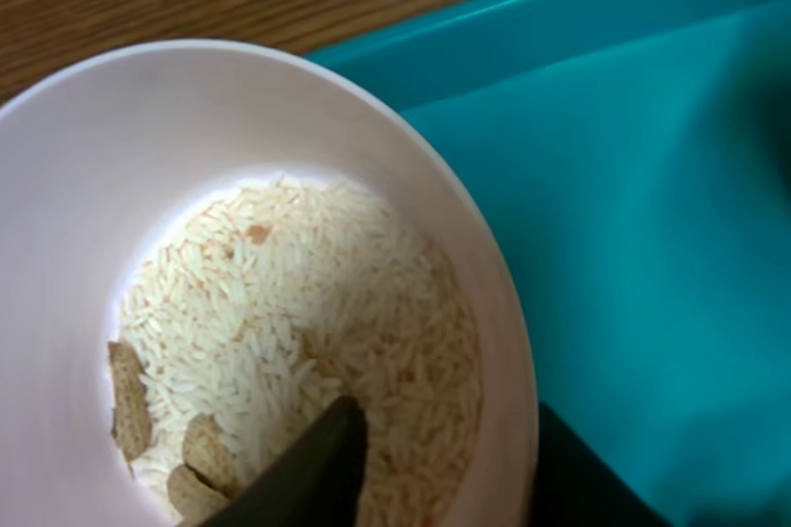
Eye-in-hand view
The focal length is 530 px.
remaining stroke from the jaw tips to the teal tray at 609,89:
5.1 cm.
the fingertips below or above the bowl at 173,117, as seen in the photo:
Below.
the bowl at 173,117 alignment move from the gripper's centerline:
Left 5.3 cm; up 4.8 cm.
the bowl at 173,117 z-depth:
10.4 cm.
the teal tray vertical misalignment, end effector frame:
Up 5.0 cm.
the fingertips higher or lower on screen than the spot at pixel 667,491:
Higher.
